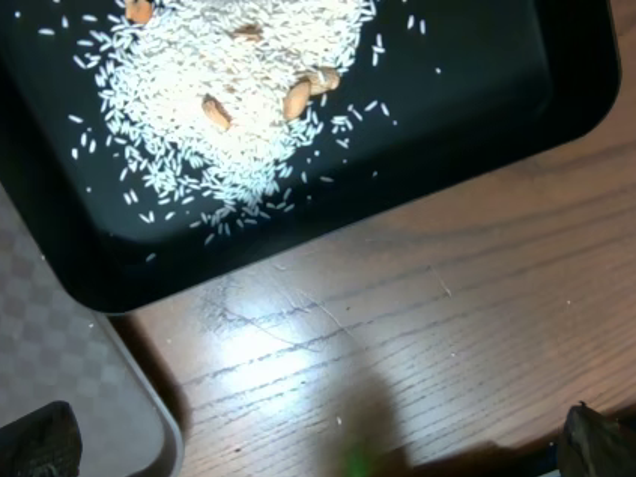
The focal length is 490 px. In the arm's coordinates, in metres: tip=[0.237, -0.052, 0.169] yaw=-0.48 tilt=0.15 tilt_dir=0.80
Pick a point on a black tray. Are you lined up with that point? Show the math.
Black tray: pixel (519, 95)
Where the gripper would land: (299, 239)
Offset right in the picture ≈ 0.113 m
Offset up in the picture ≈ 0.077 m
Picture right, in the arm's axes = (cos(yaw), sin(yaw)) = (cos(-0.48), sin(-0.48)) = (0.887, -0.462)
Picture up, in the arm's axes = (-sin(yaw), cos(yaw)) = (0.462, 0.887)
Move = offset right × picture right + offset up × picture up = 0.113 × (0.887, -0.462) + 0.077 × (0.462, 0.887) = (0.136, 0.016) m
New position = tip + move = (0.237, -0.052) + (0.136, 0.016) = (0.373, -0.036) m
Distance to move = √(0.136² + 0.016²) = 0.137 m
Lined up (within 0.02 m)? 0.137 ≥ 0.02, so no
